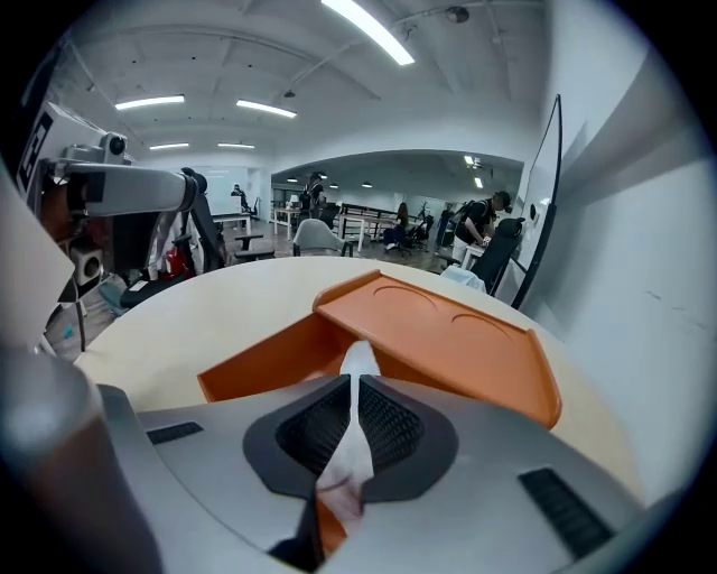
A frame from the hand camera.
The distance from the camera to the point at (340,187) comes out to 4.85 meters.
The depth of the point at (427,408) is 0.07 meters.
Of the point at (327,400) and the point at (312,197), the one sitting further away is the point at (312,197).
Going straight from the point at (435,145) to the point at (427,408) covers 3.68 meters.
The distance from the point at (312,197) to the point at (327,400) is 3.50 meters.
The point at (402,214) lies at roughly 3.96 meters from the camera.
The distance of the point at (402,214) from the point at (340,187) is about 2.32 meters.
